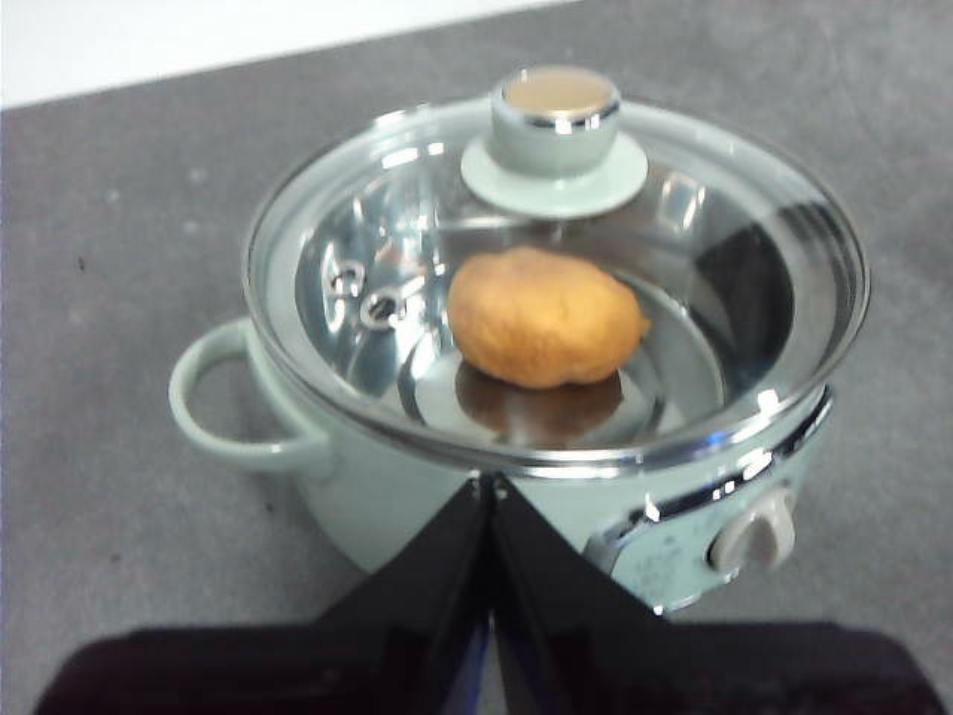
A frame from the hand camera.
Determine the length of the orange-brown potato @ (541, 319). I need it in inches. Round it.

4 inches

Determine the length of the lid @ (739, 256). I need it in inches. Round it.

10 inches

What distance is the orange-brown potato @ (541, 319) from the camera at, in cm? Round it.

29 centimetres

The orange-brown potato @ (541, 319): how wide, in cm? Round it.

6 centimetres

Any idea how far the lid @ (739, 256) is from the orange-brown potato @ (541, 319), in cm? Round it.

10 centimetres

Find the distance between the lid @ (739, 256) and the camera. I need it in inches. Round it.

13 inches

